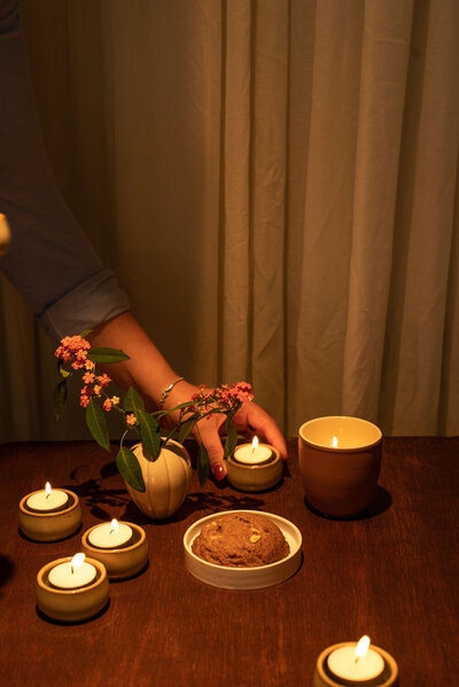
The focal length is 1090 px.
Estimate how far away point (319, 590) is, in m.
0.893
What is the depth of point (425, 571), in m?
0.915
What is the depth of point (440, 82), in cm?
127.1
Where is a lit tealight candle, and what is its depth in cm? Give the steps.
Location: (356, 663)
Opposite edges: (328, 664), (383, 662)
Apparent size = √((383 − 328)² + (664 − 662)²) = 55 px
Actual size ≈ 4.0 cm
Depth = focal length × actual size / apparent size = 1090 × 4.0 / 55 = 79.3 cm
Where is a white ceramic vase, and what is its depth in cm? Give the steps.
Location: (162, 481)
Opposite edges: (153, 517), (172, 440)
Apparent size = √((172 − 153)² + (517 − 440)²) = 79 px
Actual size ≈ 7.1 cm
Depth = focal length × actual size / apparent size = 1090 × 7.1 / 79 = 98.0 cm
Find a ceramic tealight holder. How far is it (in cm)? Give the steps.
Location: (340, 463)
Opposite edges: (339, 415), (341, 517)
Apparent size = √((341 − 339)² + (517 − 415)²) = 102 px
Actual size ≈ 9.2 cm
Depth = focal length × actual size / apparent size = 1090 × 9.2 / 102 = 98.3 cm
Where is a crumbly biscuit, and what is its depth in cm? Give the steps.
Location: (241, 541)
Opposite edges: (193, 541), (286, 541)
Apparent size = 286 − 193 = 93 px
Actual size ≈ 7.9 cm
Depth = focal length × actual size / apparent size = 1090 × 7.9 / 93 = 92.6 cm
